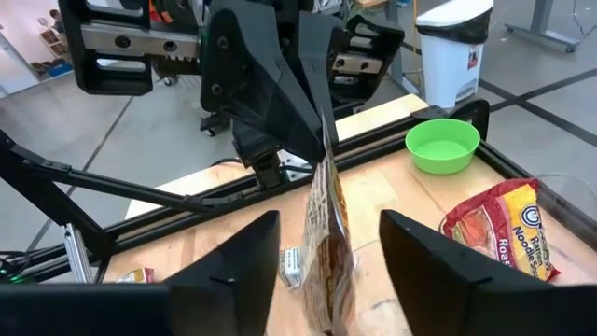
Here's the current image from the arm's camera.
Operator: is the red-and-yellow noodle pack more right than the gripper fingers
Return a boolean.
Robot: True
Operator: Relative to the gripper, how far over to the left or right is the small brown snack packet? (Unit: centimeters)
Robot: Left: 0.1 cm.
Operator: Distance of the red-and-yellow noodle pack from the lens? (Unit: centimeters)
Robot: 31.0 cm.
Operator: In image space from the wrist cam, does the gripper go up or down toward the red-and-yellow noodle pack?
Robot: Down.
